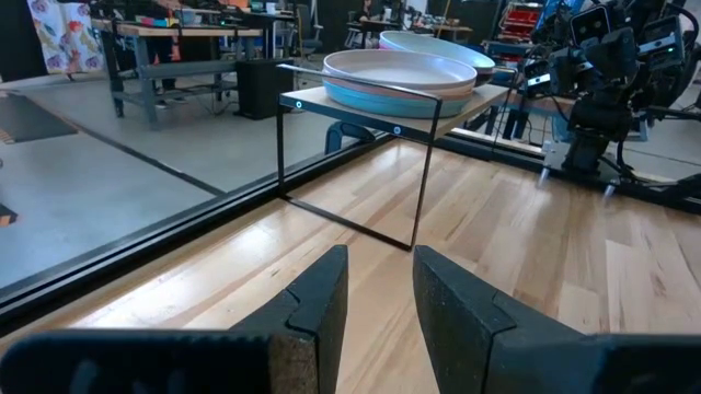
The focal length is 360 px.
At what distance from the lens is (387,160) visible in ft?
2.20

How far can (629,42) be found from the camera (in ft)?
1.45

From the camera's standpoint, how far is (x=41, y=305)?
28.5 centimetres

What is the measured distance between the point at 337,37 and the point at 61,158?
2.82 metres

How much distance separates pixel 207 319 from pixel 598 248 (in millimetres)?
473

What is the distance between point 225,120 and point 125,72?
929 mm

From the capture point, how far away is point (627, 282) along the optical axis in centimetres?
39.9

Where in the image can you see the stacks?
(400, 79)

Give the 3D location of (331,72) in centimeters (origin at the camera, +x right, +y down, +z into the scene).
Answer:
(-2.4, -14.0, 39.0)

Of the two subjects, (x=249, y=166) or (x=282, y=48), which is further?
(x=282, y=48)

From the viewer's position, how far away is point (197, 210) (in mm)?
426

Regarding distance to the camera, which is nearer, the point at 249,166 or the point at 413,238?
the point at 413,238

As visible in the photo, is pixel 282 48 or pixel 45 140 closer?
pixel 45 140

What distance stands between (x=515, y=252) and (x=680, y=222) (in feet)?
1.09

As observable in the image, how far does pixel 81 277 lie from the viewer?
307mm

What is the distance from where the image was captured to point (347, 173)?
596 mm

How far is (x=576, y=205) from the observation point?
570 millimetres

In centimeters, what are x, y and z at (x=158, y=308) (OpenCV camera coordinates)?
(-16.8, 9.4, 30.5)
